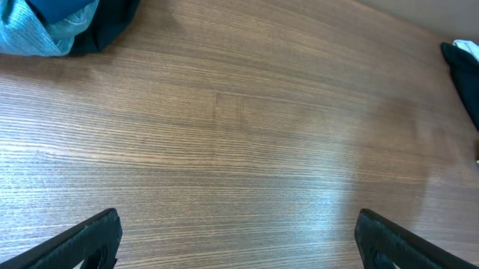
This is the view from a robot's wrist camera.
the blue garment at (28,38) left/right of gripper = left
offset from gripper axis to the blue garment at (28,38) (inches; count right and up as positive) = -6.5, 2.3
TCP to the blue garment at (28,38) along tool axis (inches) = 5.1
